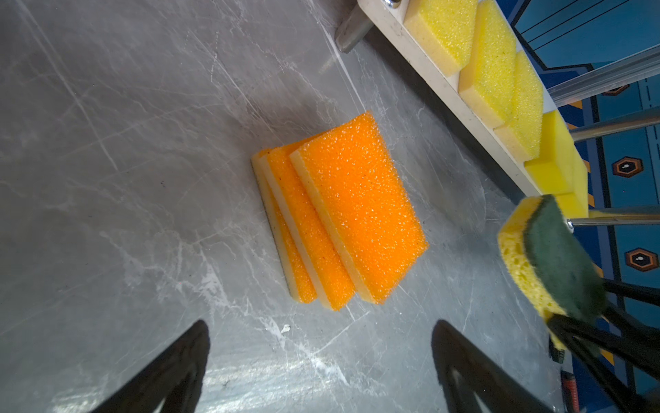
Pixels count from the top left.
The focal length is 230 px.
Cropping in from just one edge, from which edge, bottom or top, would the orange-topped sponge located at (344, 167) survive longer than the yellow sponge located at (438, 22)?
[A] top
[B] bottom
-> A
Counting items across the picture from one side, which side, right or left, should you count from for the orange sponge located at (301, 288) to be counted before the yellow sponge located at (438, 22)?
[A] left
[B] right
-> A
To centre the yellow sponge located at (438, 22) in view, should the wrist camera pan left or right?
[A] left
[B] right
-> B
